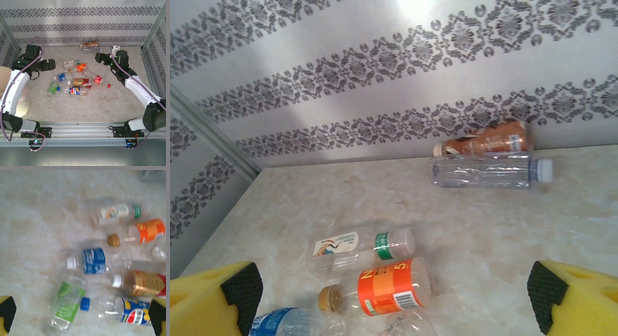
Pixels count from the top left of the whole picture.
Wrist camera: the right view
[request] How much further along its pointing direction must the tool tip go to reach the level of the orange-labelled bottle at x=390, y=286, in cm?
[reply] 16.7 cm.
